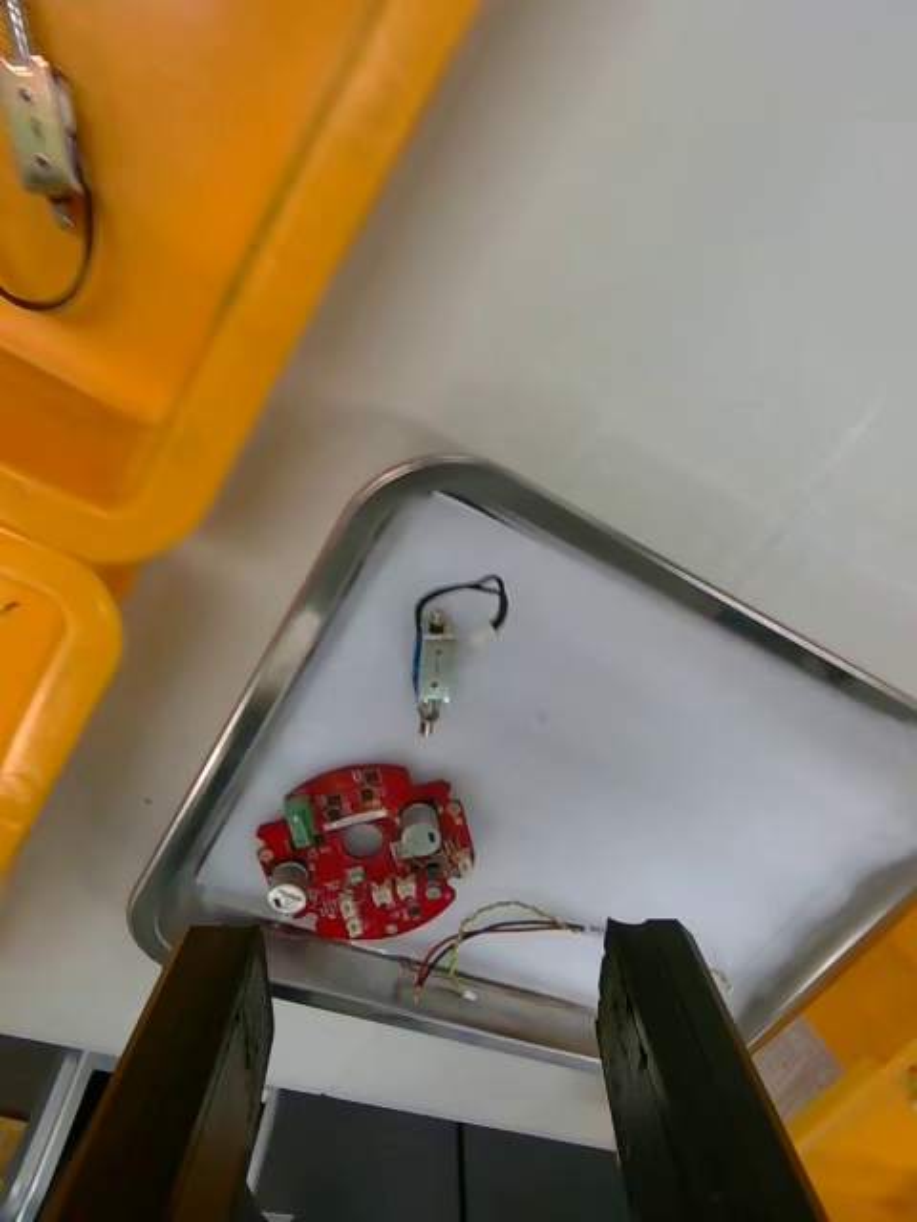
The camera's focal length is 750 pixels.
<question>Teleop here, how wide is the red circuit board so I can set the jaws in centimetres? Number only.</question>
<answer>9.0</answer>
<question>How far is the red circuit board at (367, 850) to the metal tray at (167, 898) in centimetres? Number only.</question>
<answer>8.5</answer>
